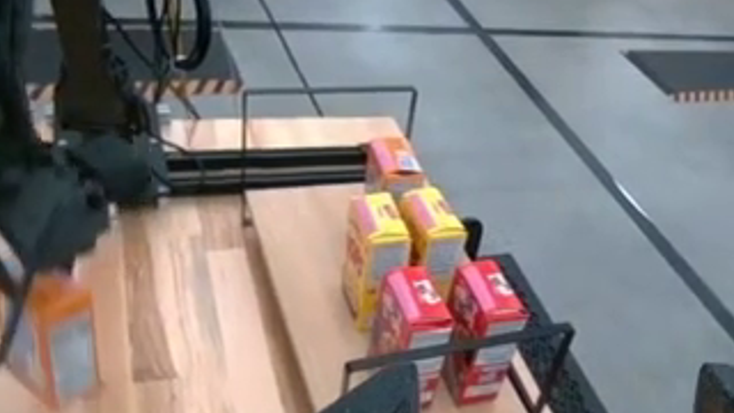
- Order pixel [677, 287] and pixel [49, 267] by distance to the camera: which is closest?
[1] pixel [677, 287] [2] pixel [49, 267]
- 2
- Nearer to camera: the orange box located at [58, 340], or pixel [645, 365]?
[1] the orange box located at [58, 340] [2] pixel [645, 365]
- 1
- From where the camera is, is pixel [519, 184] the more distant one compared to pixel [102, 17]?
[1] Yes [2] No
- 1
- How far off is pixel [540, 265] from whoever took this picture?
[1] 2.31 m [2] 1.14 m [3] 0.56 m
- 1
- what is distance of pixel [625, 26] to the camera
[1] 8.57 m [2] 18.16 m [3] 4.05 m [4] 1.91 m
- 3
